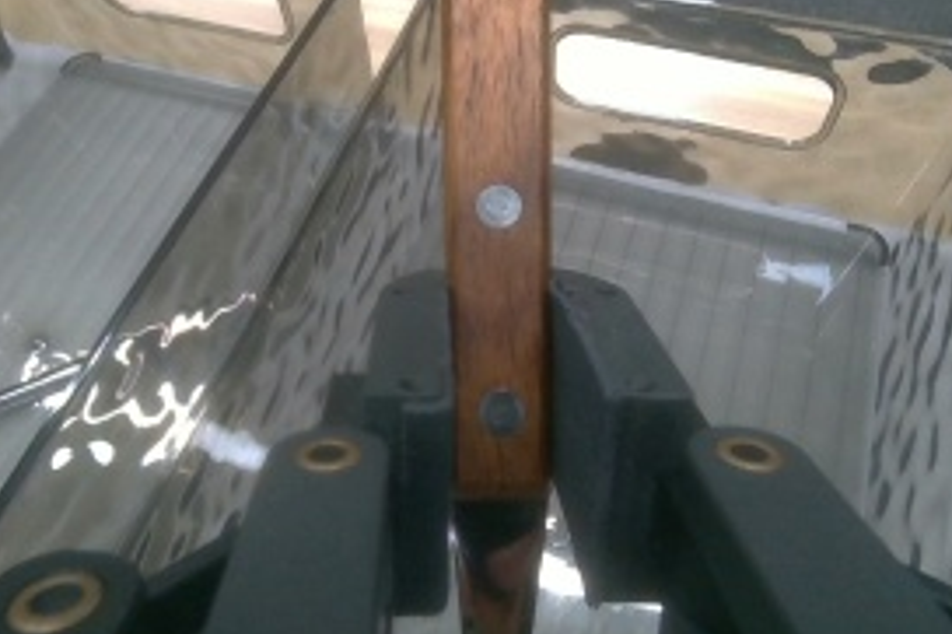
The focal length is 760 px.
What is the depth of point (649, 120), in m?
0.248
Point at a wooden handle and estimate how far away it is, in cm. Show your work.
Location: (498, 446)
Edges: (445, 179), (546, 177)
Span in pixels = √((546 - 445)² + (179 - 177)²) = 101 px
Actual span ≈ 1.2 cm
Distance = focal length × actual span / span in pixels = 760 × 1.2 / 101 = 9.0 cm
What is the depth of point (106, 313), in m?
0.261
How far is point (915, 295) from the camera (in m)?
0.211
